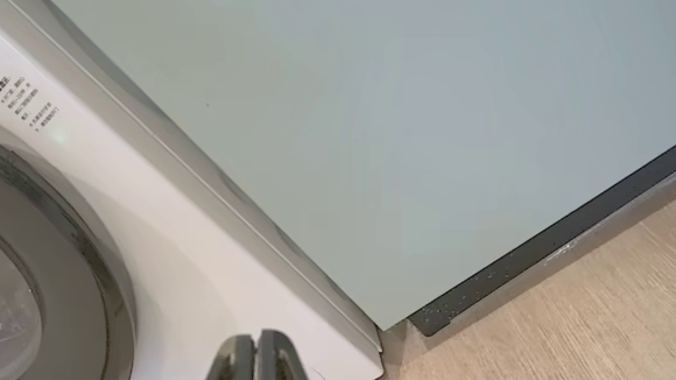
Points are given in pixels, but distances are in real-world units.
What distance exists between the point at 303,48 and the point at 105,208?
0.225 m

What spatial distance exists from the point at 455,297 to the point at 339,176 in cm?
22.4

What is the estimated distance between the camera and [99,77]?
448 millimetres

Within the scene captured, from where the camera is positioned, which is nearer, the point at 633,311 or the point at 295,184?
the point at 295,184

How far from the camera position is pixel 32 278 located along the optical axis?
0.498m

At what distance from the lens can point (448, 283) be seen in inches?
25.05

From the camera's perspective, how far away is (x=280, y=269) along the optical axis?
57.9 cm

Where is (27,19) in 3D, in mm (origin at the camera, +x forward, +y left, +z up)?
(415, 234, 131)

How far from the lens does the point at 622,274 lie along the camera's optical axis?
63.4 centimetres

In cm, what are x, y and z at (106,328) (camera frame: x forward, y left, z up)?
(52.2, 22.6, -13.5)

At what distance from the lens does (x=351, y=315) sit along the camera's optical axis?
66.0 centimetres

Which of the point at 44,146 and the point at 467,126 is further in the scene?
the point at 467,126

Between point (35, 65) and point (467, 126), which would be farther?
point (467, 126)

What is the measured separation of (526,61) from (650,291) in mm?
270

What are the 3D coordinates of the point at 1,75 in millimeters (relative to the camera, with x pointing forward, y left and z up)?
(424, 263, 92)

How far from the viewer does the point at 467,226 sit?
60.0cm

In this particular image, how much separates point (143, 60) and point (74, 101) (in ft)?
0.220

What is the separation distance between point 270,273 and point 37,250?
225mm

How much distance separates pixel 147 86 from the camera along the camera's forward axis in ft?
1.506

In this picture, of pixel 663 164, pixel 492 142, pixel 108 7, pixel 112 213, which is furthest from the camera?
pixel 663 164

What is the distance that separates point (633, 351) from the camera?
56.4 centimetres

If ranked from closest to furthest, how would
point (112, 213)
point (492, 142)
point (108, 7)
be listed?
point (108, 7) → point (112, 213) → point (492, 142)

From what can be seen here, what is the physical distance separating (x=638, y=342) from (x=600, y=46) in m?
0.275
